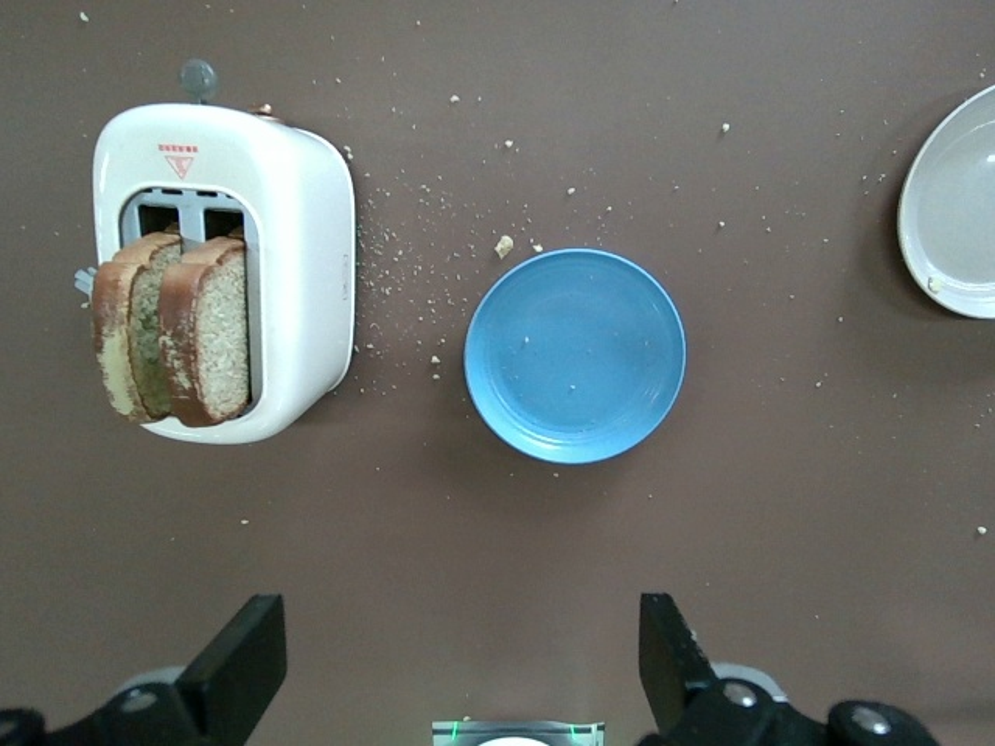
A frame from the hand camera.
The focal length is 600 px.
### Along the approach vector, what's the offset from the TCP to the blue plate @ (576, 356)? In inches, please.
About 15.8 in.

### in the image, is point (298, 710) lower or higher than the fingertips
Point (298, 710) is lower in the image.

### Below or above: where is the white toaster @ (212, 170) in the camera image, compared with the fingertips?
The white toaster @ (212, 170) appears above the fingertips in the camera image.

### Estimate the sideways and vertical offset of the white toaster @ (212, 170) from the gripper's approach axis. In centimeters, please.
Move 16.9 cm to the left and 17.2 cm up.

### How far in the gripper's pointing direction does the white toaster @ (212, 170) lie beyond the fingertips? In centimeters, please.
The white toaster @ (212, 170): 21.8 cm.

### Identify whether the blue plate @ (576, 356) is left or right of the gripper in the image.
It's right for the blue plate @ (576, 356).

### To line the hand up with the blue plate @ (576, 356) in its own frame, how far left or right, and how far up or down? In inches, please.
To line the gripper up with the blue plate @ (576, 356) in its own frame, it should move 3.0 in to the right and 1.9 in up.

